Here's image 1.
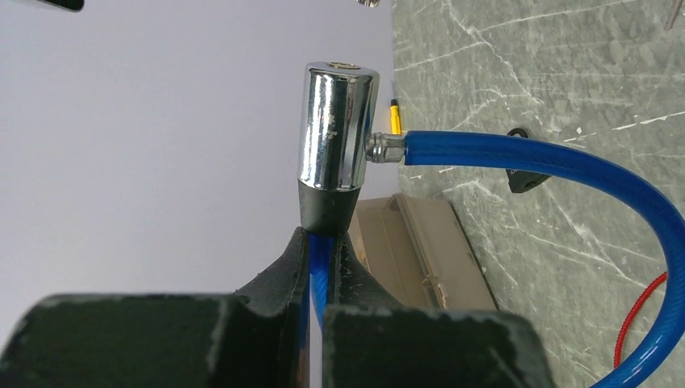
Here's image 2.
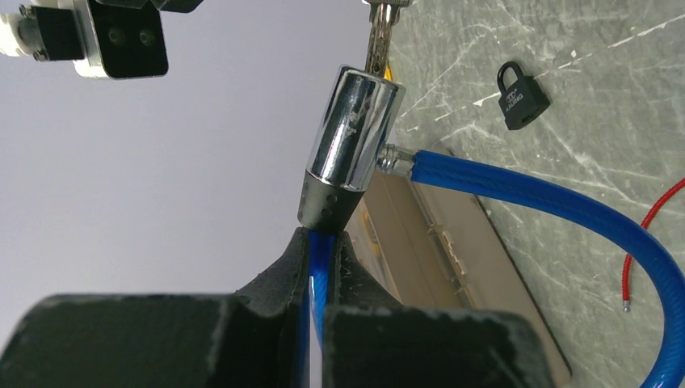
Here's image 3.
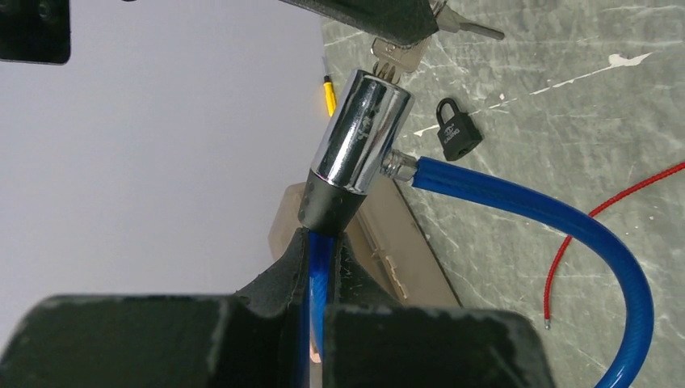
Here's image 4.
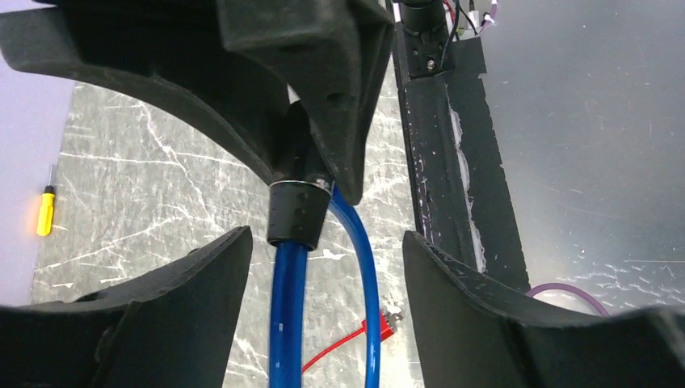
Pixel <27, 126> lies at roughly 672 millimeters from the camera.
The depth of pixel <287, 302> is 124 millimeters.
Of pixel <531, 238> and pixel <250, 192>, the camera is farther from pixel <250, 192>.
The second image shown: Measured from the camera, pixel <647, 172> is 346 millimeters away.
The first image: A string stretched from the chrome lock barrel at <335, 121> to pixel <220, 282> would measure 662 millimeters.
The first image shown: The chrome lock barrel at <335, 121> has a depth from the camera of 109 millimeters.
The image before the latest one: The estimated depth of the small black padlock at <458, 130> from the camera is 485 millimeters.
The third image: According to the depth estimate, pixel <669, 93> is 304 millimeters from the camera.
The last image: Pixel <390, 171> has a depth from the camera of 513 millimeters.
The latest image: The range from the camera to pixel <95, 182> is 670 millimeters.
